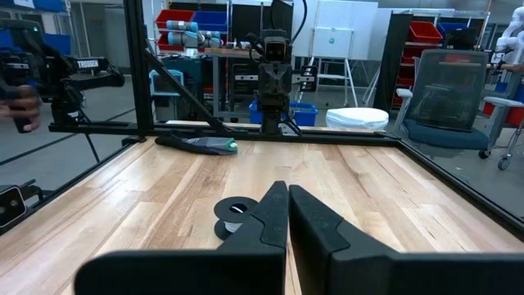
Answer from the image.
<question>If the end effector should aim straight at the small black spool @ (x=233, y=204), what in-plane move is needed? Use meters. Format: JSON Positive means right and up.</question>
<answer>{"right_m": -0.053, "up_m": -0.153}</answer>
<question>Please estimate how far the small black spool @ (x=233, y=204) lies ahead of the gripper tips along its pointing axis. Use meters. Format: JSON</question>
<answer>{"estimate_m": 0.235}</answer>
